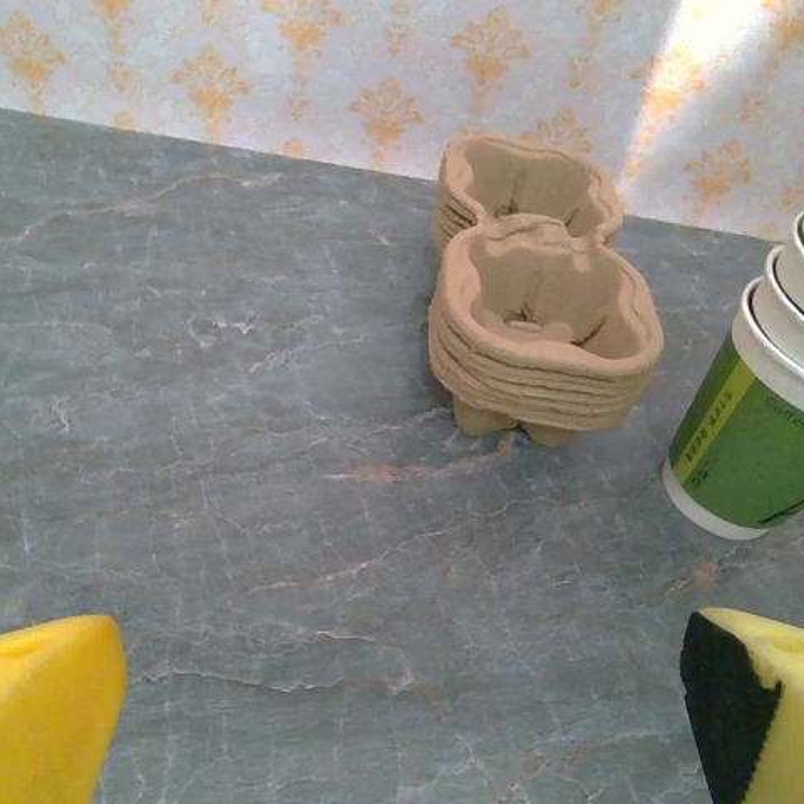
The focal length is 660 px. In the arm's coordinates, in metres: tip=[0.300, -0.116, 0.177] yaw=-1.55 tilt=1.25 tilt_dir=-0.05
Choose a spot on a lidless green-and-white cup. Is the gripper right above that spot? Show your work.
Lidless green-and-white cup: at (769, 436)
Going straight down, the gripper lands: below the image
Error right in the image: about 0.175 m
Error up in the image: about 0.145 m
Image right, in the arm's axes = (cos(yaw), sin(yaw)) = (cos(-1.55), sin(-1.55)) = (0.021, -1.000)
Image up, in the arm's axes = (-sin(yaw), cos(yaw)) = (1.000, 0.021)
Move = error right * image right + error up * image up = 0.175 * (0.021, -1.000) + 0.145 * (1.000, 0.021) = (0.149, -0.172) m
Target = tip + move = (0.300, -0.116) + (0.149, -0.172) = (0.449, -0.288) m
Distance to move = sqrt(0.149^2 + (-0.172)^2) = 0.228 m
Lined up (within 0.02 m)? 0.228 >= 0.02, so no
